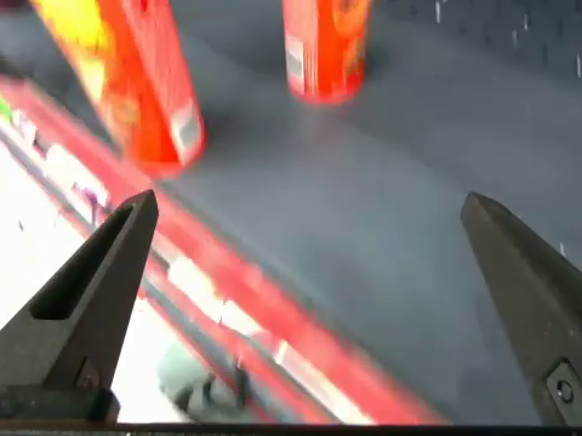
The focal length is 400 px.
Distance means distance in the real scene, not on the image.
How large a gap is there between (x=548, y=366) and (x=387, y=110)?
0.267 metres

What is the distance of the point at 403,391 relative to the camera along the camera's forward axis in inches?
8.39

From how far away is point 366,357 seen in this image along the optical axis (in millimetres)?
221

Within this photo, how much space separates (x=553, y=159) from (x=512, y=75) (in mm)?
94

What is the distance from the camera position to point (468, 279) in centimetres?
24.3

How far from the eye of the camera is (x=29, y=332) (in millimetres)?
73

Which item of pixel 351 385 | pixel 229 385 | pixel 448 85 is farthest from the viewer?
pixel 229 385

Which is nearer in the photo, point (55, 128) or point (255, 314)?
point (255, 314)

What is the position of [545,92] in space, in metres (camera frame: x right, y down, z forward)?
(0.208, -0.103, 0.334)

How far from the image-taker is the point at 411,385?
21.2 cm

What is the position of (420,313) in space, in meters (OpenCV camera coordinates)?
(0.074, 0.055, 0.232)

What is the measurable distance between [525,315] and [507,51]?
34.4cm

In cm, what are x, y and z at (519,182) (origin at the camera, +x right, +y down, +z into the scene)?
(15.9, -2.5, 28.3)

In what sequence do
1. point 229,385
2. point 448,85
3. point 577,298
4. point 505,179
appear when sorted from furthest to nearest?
point 229,385, point 448,85, point 505,179, point 577,298

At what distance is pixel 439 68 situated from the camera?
13.83 inches

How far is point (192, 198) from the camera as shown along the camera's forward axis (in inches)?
11.15

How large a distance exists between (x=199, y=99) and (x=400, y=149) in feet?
0.576

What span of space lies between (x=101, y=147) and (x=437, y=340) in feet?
0.932

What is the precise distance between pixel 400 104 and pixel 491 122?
2.77 inches

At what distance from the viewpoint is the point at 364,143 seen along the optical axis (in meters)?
0.306

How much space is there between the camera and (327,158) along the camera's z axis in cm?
29.9

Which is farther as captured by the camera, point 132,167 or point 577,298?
point 132,167

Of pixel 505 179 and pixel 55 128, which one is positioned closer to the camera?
pixel 505 179
